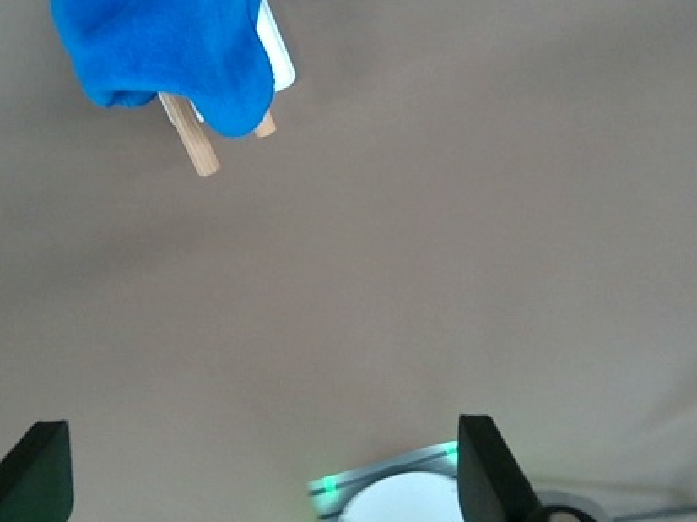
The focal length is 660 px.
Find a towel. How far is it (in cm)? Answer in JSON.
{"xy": [156, 12], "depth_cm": 30.0}
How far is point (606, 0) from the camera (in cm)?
52.8
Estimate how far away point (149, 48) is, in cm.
29.8
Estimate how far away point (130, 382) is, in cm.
61.1
